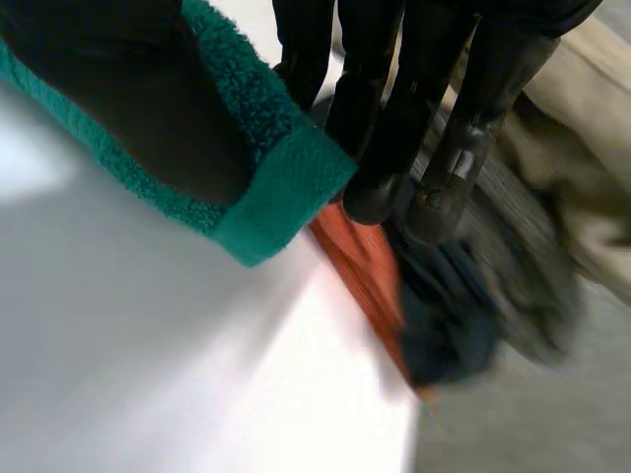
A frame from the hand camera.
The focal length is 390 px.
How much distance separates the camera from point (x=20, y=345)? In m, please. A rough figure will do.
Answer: 0.12 m
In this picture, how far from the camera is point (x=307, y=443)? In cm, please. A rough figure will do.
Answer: 19 cm
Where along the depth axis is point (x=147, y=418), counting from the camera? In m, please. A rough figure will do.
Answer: 0.14 m
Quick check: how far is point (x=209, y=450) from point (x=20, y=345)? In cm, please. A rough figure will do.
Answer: 8 cm
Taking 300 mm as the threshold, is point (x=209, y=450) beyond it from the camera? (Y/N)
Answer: N
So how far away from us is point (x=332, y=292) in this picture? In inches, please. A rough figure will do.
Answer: 10 in
